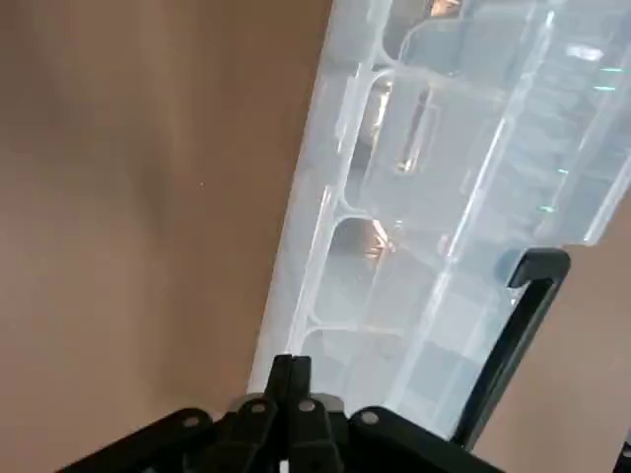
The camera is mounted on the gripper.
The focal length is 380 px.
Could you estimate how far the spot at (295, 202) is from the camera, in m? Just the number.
0.243
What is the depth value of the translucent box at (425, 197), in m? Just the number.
0.267
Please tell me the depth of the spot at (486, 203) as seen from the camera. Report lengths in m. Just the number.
0.282
